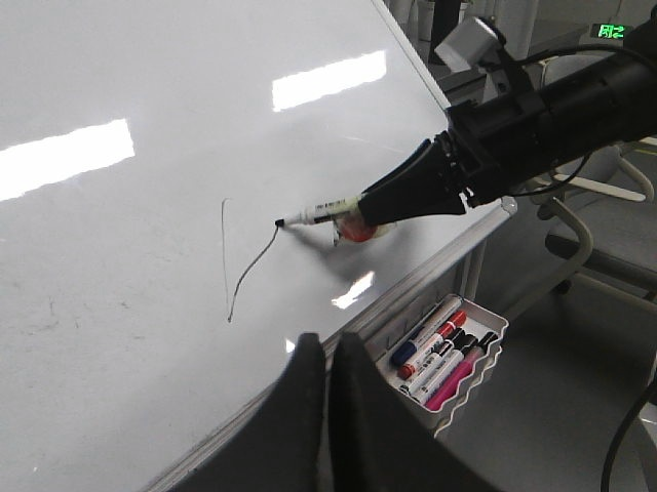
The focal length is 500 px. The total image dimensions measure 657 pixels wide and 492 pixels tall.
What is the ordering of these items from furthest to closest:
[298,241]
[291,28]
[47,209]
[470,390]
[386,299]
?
[470,390]
[291,28]
[386,299]
[298,241]
[47,209]

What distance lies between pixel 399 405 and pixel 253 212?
0.980 ft

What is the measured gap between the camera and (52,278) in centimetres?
27.7

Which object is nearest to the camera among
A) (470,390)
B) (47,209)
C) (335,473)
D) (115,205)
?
(335,473)

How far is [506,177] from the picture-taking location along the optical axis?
0.328 m

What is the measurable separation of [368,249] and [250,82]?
17.1 centimetres

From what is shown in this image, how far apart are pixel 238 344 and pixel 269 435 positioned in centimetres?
26.0

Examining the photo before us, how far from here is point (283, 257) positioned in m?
0.371

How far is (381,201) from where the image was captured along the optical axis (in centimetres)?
36.0

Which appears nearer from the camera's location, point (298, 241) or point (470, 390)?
point (298, 241)

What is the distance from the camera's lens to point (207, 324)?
1.040ft

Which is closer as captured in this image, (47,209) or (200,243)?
(47,209)

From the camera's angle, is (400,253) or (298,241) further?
(400,253)

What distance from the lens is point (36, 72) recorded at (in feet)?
1.043

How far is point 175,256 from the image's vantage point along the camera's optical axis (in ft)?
1.058

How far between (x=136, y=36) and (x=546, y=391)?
147.7 cm

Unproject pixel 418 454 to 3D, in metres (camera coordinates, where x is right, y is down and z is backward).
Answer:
(0.012, 0.031, -0.069)

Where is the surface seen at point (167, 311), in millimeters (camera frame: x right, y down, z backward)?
(-97, 52, -306)

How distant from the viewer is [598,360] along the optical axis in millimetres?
1587

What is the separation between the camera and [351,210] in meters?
0.370

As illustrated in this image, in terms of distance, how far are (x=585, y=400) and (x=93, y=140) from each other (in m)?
1.531

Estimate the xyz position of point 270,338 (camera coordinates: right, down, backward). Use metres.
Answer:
(-0.039, 0.076, -0.339)

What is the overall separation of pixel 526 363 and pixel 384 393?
5.392 feet
